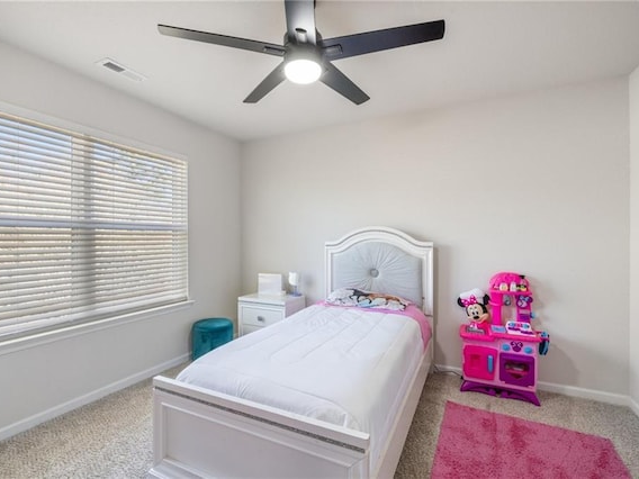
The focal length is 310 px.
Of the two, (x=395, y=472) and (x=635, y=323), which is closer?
(x=395, y=472)

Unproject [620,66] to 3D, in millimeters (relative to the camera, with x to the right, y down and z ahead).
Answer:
(2158, -1239, 2225)

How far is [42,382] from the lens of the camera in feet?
6.80

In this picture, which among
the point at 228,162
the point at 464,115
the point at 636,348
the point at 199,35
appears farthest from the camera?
the point at 228,162

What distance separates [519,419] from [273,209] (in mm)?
3018

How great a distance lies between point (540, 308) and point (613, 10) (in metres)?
2.04

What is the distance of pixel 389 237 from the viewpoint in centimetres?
303

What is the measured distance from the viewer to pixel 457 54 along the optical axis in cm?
206

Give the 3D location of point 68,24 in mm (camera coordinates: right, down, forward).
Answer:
(-1457, -1248, 1761)

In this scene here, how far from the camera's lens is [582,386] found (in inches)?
97.3

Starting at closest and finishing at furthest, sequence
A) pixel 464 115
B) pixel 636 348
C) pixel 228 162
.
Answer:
1. pixel 636 348
2. pixel 464 115
3. pixel 228 162

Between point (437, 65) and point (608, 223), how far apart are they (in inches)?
70.3

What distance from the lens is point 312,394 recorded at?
1302mm

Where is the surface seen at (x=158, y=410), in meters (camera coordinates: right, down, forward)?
(-0.80, 0.85, 1.51)

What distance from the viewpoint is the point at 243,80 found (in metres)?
2.39

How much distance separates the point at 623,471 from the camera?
5.48 feet

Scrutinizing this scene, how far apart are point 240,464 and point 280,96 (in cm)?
260

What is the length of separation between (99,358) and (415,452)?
2.40m

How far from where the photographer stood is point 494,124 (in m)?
2.73

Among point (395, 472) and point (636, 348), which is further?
point (636, 348)

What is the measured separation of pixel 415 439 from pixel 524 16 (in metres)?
2.56

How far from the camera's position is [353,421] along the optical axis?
1.18m
